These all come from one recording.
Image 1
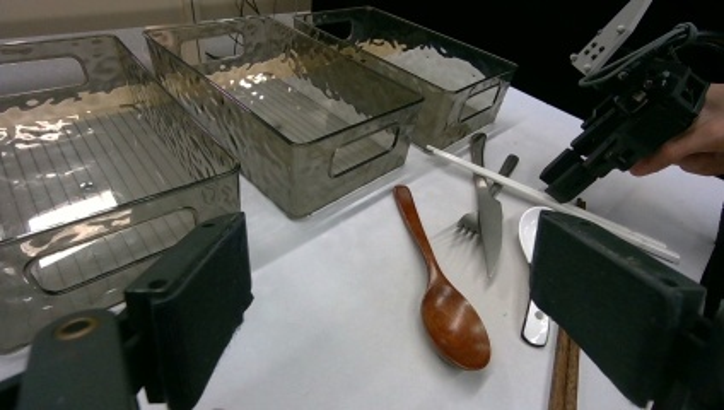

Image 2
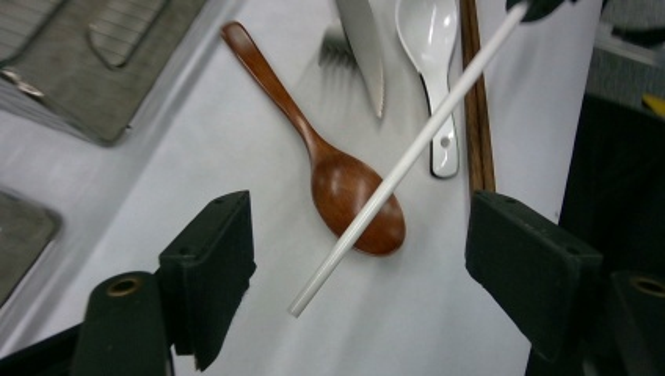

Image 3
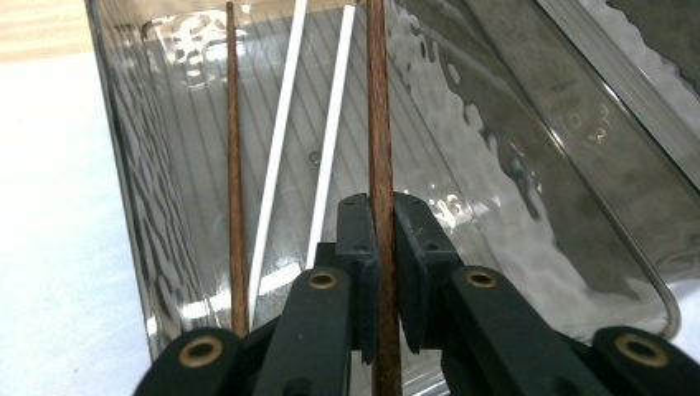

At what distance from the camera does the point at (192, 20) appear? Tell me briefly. Somewhere near 23.2 cm.
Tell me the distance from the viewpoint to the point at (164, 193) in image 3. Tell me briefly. Around 15.3 cm.
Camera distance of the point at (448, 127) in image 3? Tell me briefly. 22.2 cm.
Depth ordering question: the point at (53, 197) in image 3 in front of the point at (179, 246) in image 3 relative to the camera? No
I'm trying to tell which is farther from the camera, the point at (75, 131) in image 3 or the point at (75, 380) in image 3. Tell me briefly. The point at (75, 131) in image 3 is the more distant one.
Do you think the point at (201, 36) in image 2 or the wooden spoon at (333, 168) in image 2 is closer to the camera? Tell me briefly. It looks like the wooden spoon at (333, 168) in image 2 is nearer.
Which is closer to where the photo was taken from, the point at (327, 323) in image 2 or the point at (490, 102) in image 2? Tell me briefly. I'd say the point at (327, 323) in image 2.
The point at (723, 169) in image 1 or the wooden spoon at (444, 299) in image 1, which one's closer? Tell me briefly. The wooden spoon at (444, 299) in image 1 is in front.
